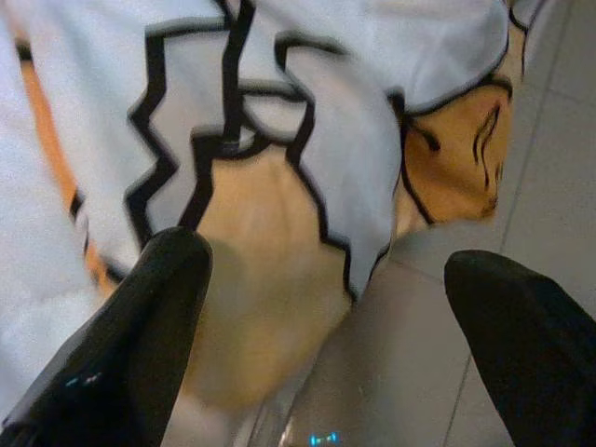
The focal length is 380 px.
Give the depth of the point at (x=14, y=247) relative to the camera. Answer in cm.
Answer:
It's 12 cm away.
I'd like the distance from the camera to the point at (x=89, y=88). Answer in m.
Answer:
That's 0.11 m.
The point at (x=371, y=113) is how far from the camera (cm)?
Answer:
About 15 cm from the camera.
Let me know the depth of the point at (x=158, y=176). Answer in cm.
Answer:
11 cm, roughly.
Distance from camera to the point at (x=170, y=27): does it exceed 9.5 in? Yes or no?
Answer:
No
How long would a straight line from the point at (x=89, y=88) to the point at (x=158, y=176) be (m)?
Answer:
About 0.04 m apart.
